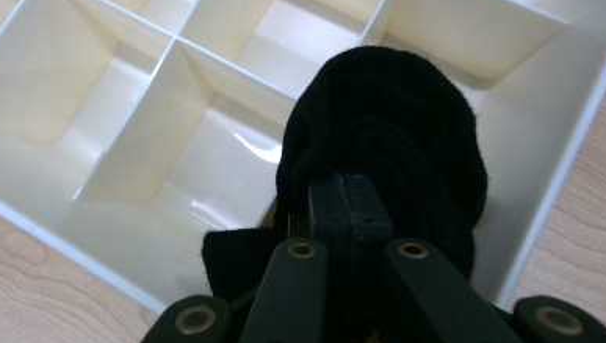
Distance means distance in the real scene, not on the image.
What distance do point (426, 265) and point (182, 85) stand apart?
0.356 ft

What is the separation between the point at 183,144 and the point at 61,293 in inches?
3.44

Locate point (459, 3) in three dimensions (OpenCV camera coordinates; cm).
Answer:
(5.7, -6.1, 12.3)

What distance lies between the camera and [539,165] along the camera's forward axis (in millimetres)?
84

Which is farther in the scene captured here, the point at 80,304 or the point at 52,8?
the point at 80,304

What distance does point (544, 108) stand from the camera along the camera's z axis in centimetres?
9.7

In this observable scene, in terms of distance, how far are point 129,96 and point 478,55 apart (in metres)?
0.16

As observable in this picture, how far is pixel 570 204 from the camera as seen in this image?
0.484 feet

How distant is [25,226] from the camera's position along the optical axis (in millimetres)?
79

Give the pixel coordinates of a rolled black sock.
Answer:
[382, 143]

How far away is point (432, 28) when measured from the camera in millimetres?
142

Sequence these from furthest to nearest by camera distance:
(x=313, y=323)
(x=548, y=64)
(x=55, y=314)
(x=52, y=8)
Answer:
1. (x=55, y=314)
2. (x=52, y=8)
3. (x=548, y=64)
4. (x=313, y=323)

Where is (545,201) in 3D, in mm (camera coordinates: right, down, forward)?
(54, 7, 75)

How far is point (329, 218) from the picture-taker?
0.257 feet

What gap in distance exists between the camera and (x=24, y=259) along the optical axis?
0.16m

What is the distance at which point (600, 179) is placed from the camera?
14.9cm

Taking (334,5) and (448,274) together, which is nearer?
(448,274)

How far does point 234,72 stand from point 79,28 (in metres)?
0.08
